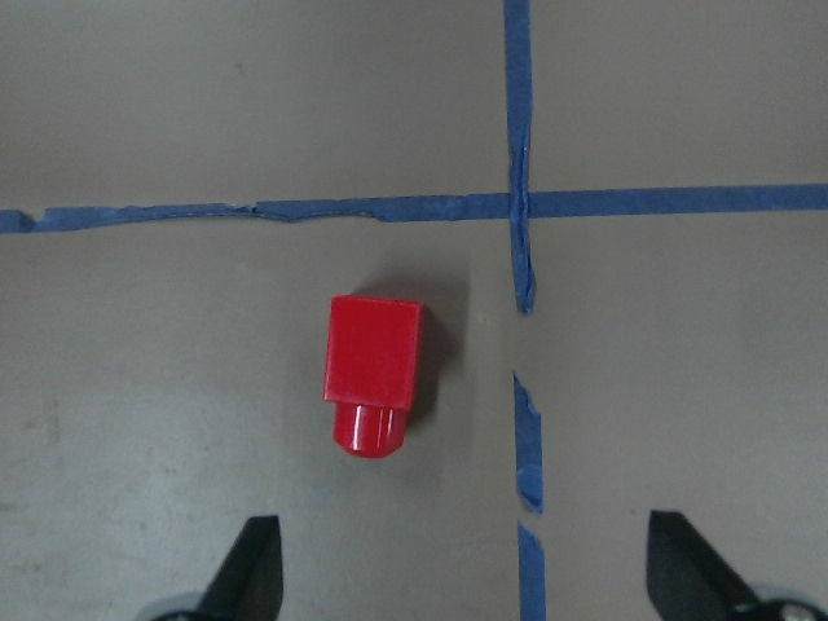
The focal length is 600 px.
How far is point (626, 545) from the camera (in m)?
0.234
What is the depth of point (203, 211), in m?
0.244
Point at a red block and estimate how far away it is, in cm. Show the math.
Pixel: (375, 330)
Endpoints: (363, 455), (378, 299)
Apparent size = √((378 - 363)² + (455 - 299)²) = 157 px
Physical size ≈ 5.6 cm
Distance = focal length · physical size / apparent size = 600 · 5.6 / 157 = 21.4 cm
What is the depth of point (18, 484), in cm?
25.2
